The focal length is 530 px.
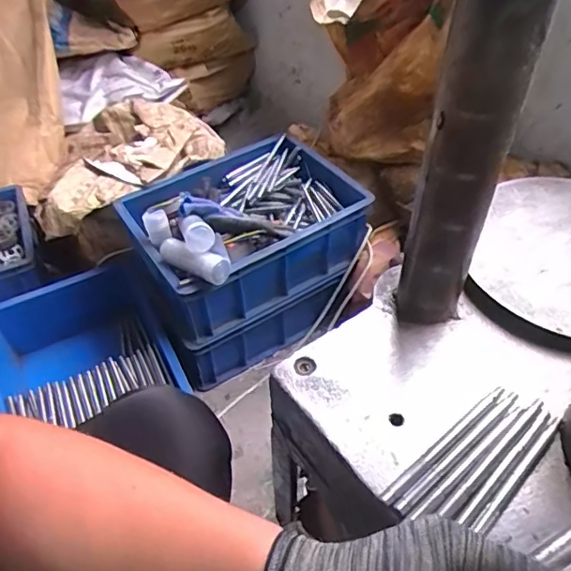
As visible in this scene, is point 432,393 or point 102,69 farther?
point 102,69

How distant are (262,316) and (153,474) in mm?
632

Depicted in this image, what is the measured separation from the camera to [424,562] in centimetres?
28.0

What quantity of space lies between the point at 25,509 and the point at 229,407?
69.3cm

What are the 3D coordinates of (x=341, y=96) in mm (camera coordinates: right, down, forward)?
(126, -423, 1188)

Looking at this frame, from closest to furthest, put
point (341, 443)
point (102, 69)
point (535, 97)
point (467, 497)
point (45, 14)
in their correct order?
point (467, 497)
point (341, 443)
point (535, 97)
point (45, 14)
point (102, 69)

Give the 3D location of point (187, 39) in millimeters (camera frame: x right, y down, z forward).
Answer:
(-269, -669, 1439)

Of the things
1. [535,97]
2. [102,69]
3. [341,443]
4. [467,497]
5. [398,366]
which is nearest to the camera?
[467,497]

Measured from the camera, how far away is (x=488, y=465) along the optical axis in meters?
0.446

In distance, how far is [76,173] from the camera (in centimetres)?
105.3

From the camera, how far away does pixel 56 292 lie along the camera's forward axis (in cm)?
102.0

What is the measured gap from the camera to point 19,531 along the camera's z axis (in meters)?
0.321

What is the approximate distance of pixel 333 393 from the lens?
0.509 meters

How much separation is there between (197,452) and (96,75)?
1.303 meters

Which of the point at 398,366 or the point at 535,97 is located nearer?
the point at 398,366

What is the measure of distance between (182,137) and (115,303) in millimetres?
382

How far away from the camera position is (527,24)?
0.341m

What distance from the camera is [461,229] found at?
47.2 cm

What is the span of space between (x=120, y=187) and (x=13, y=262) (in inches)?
11.97

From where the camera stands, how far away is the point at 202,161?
1053 mm

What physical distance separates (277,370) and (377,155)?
2.421ft

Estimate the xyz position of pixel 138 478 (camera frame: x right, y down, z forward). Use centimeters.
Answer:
(-10.0, 13.1, 35.6)
